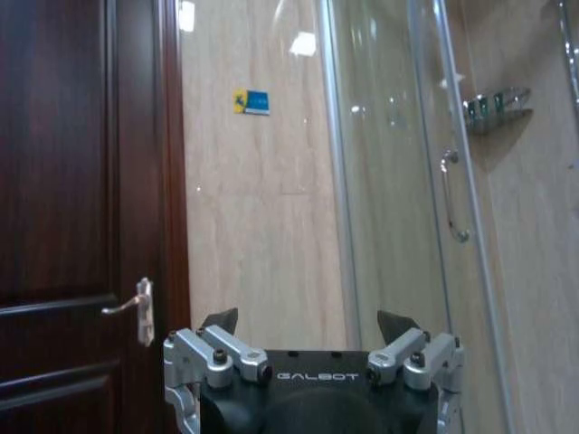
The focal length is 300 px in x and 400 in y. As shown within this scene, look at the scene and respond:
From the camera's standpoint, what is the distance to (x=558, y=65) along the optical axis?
1.168m

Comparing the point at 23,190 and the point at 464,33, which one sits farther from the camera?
the point at 464,33

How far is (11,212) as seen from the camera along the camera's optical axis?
2.568 feet

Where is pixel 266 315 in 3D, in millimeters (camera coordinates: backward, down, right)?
(-910, 221, -90)

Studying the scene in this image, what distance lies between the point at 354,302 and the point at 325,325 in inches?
4.47

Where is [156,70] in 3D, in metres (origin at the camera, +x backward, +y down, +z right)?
(-0.910, -0.351, -0.435)

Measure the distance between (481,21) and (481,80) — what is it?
0.715 ft

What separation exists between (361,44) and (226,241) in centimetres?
71.0

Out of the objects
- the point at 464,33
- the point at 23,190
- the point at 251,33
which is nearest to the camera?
the point at 23,190

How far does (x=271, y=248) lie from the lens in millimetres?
946

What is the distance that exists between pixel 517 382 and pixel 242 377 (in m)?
1.564

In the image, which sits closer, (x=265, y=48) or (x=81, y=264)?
(x=81, y=264)

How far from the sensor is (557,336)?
1151mm

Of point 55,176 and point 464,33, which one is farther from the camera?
point 464,33

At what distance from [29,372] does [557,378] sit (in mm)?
1765

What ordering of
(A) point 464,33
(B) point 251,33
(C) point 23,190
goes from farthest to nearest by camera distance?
(A) point 464,33, (B) point 251,33, (C) point 23,190

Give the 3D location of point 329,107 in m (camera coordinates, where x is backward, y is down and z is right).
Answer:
(-1.094, -0.315, 0.128)

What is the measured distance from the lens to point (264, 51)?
1037 millimetres

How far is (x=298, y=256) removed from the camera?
3.203 feet

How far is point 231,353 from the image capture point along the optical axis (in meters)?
0.143

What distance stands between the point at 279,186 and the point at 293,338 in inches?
14.70

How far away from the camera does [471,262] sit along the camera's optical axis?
0.654 m

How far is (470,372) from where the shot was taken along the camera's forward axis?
0.639 metres
